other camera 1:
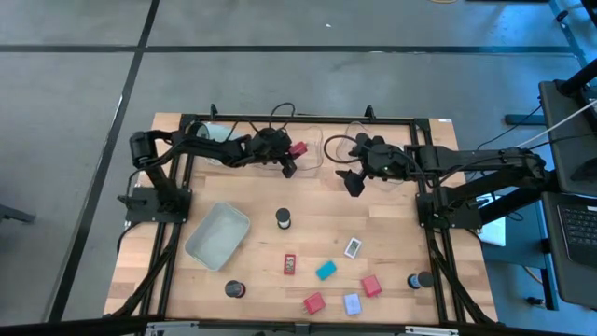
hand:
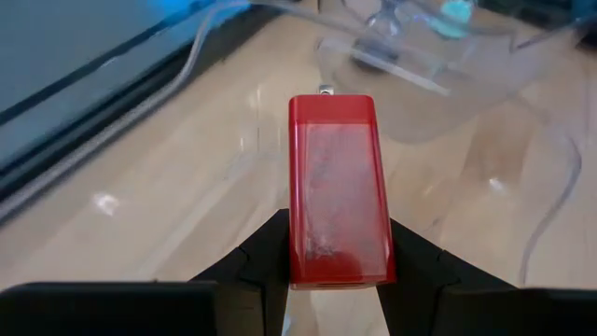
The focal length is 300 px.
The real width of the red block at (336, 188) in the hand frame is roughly 0.026 m.
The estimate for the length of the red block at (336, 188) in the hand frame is 0.055 m.
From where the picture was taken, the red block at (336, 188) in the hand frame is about 0.081 m away.
